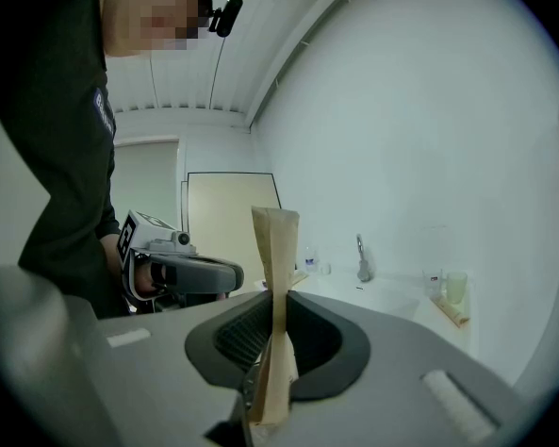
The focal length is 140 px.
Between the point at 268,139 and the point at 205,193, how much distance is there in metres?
1.006

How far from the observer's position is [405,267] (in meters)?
0.522

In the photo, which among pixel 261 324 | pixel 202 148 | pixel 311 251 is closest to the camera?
pixel 261 324

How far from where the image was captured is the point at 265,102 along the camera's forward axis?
1567mm

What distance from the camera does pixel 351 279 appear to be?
745 millimetres

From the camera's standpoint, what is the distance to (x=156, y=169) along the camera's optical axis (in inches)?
53.76

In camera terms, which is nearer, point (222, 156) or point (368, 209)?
point (368, 209)

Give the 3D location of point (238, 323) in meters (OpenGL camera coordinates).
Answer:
(-0.022, -0.055, -0.067)

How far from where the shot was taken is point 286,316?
0.101 metres

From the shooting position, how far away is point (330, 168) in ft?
2.881

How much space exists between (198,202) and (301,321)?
53.64 inches

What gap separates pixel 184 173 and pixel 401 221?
1.981m

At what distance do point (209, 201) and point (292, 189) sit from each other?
77.6cm

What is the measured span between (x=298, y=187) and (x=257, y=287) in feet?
2.822

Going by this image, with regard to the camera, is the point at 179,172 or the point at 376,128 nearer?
the point at 376,128

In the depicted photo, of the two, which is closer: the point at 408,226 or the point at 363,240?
the point at 408,226

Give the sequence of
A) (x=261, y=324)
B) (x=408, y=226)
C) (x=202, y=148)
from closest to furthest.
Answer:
1. (x=261, y=324)
2. (x=408, y=226)
3. (x=202, y=148)

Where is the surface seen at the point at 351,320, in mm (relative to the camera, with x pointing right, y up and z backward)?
(36, -50, -60)

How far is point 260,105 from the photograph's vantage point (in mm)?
1590

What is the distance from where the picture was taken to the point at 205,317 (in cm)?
6.3

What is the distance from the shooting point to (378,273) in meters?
0.648

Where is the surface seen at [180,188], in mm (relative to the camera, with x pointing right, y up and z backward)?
(-1110, 392, -1395)

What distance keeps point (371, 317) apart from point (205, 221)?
4.313 feet
